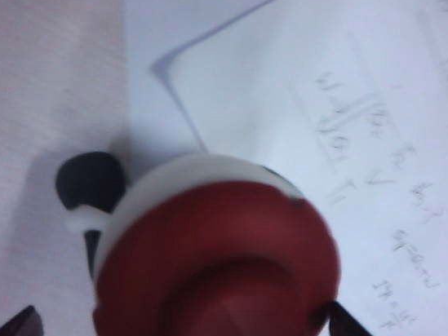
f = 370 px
> how far is the hand from the red cap at the finger tips
The straight-line distance between the gripper tips and the red cap is 2.2 centimeters.
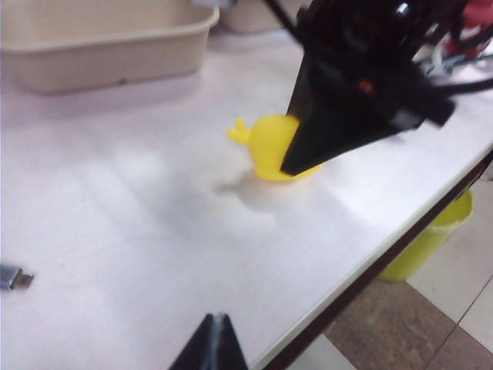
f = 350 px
> how far is the hand from the yellow blob at the finger tips
The straight-line distance between the gripper tips and the yellow blob is 13.8 centimeters.
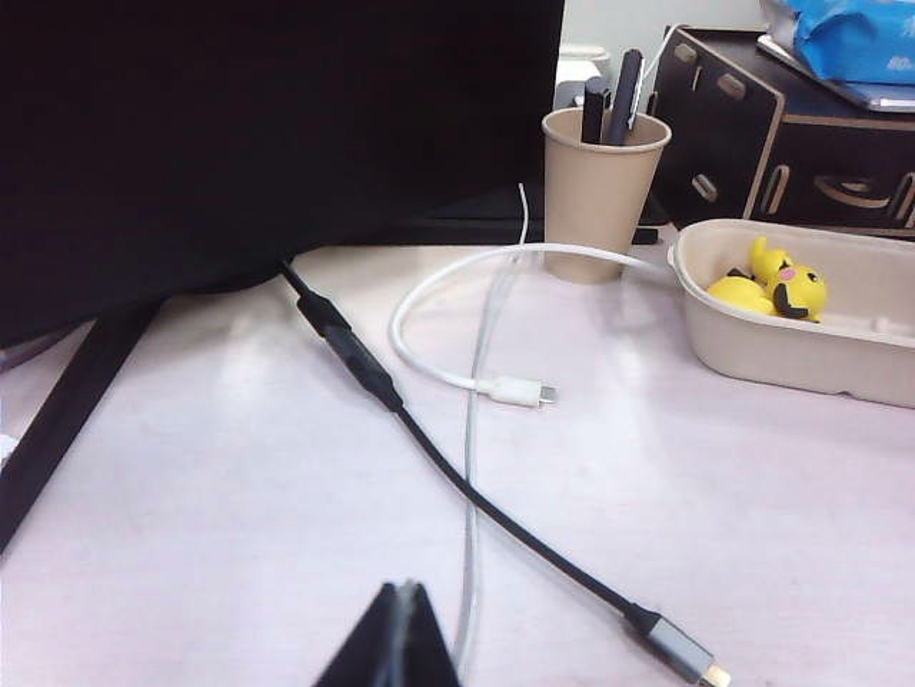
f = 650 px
> how far is the hand from the beige pen cup at the finger tips
The straight-line distance between the gripper tips and the beige pen cup is 31.2 centimeters.
